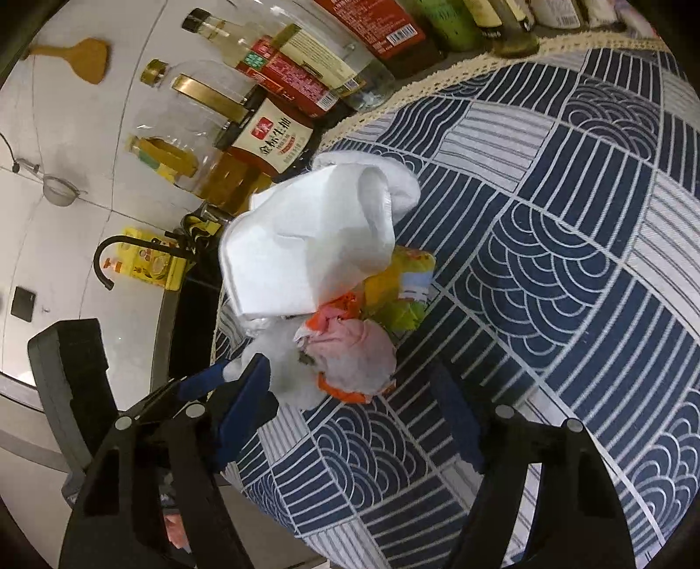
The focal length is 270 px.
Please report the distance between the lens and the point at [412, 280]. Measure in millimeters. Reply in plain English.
The distance between the lens and the point at [412, 280] is 143 millimetres.

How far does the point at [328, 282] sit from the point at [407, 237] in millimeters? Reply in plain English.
As the crow flies, the point at [407, 237] to the point at [328, 282] is 81 millimetres.

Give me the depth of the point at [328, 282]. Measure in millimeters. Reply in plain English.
Relative to the camera, the point at [328, 282] sits at a depth of 125 millimetres.

